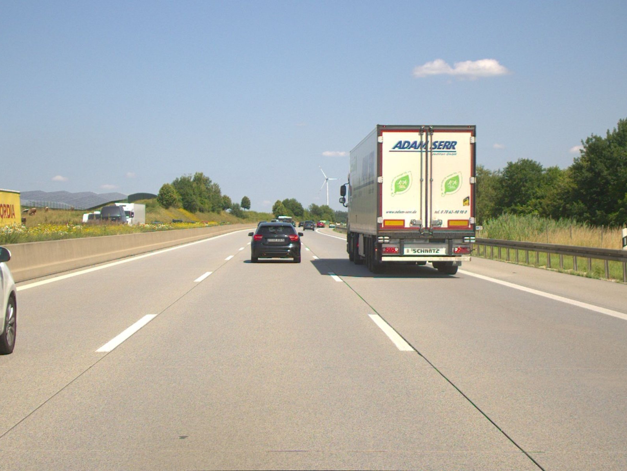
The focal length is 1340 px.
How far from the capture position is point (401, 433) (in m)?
9.51

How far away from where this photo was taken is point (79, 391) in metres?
11.6

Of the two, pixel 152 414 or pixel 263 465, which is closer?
pixel 263 465

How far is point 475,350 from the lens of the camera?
15448mm

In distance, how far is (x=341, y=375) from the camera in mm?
12979

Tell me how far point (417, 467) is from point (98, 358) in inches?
270

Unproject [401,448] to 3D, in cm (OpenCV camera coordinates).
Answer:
(58, 139, 883)

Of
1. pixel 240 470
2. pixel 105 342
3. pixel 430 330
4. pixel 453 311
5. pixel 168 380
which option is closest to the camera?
pixel 240 470

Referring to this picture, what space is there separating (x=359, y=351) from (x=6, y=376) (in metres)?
4.38

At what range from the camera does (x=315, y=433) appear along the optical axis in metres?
9.46

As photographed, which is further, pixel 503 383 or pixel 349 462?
pixel 503 383

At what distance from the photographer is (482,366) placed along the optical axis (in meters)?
13.8

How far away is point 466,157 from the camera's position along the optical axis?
3431 cm

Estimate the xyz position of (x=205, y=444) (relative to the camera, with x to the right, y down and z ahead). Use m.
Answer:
(-0.72, 1.37, 8.88)

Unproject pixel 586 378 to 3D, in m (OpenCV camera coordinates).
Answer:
(2.60, 1.35, 12.84)

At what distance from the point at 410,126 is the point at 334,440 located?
84.5ft

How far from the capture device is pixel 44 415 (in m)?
10.2

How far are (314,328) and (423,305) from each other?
17.4 feet

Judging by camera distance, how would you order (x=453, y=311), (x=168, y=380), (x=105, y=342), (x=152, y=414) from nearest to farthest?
(x=152, y=414)
(x=168, y=380)
(x=105, y=342)
(x=453, y=311)

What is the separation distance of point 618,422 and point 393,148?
953 inches

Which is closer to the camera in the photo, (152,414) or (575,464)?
(575,464)

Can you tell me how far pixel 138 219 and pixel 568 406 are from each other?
5255cm

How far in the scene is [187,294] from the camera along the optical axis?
26.2 metres
